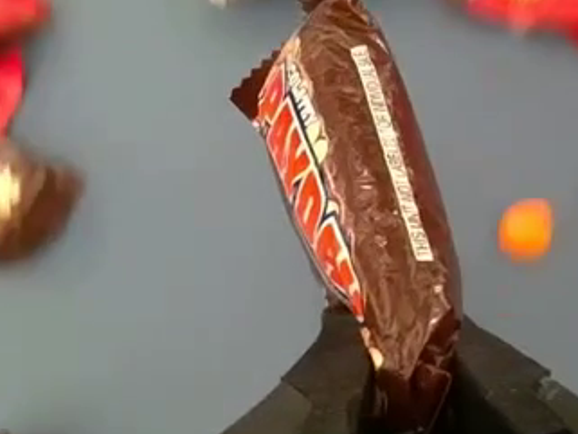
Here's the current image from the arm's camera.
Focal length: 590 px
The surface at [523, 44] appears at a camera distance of 202 millimetres.
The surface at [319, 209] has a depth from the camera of 95 millimetres.
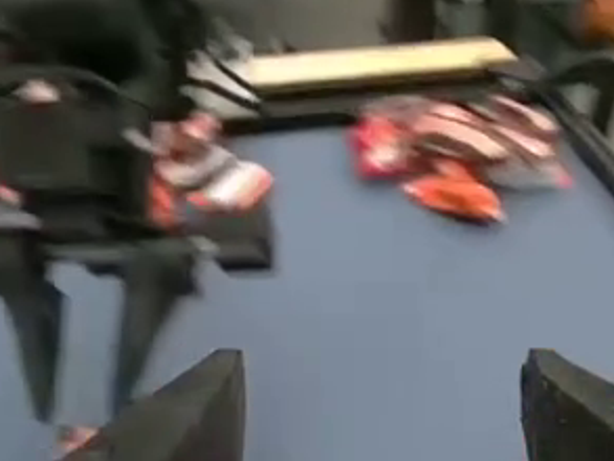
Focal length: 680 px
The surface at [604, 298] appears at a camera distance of 445 millimetres.
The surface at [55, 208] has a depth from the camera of 317 millimetres.
